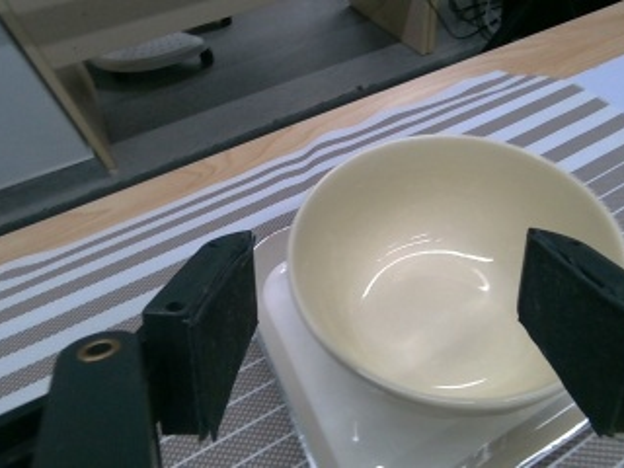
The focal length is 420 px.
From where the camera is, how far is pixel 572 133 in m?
0.277

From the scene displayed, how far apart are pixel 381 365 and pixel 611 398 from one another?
0.439 feet

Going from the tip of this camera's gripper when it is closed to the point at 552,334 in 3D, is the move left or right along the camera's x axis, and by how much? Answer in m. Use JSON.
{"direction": "right", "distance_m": 0.032}

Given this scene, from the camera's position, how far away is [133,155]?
1.360 meters

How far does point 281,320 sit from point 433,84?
26.5 centimetres

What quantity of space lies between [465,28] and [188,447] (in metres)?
1.757

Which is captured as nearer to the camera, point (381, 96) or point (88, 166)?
point (381, 96)

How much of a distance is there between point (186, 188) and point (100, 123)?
1265 millimetres

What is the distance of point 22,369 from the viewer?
224 mm

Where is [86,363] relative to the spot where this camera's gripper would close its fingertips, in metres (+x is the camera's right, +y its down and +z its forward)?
(-0.051, 0.011, -0.049)

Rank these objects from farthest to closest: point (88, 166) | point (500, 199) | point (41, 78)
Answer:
1. point (88, 166)
2. point (41, 78)
3. point (500, 199)

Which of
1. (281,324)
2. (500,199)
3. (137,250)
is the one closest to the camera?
(500,199)

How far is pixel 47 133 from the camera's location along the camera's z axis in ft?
3.873

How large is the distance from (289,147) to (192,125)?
1176mm

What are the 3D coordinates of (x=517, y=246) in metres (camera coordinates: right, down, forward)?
(0.098, 0.006, 0.193)

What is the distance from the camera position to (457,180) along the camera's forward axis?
194mm

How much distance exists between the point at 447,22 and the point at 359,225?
167.1 cm

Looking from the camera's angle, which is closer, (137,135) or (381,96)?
(381,96)

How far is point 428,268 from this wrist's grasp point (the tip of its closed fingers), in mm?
121

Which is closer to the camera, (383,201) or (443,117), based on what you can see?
(383,201)

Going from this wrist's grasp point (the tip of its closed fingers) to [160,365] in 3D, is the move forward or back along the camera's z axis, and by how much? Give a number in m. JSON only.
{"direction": "back", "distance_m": 0.043}

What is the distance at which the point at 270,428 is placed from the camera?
18.6cm

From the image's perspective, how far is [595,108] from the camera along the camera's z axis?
29.0 centimetres

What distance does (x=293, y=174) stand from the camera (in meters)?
0.299

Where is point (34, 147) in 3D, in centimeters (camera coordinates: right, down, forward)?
(-74.1, -23.3, 119.0)

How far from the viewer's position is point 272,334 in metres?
0.214

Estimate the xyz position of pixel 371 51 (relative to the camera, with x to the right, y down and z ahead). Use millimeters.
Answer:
(227, -691, 1584)
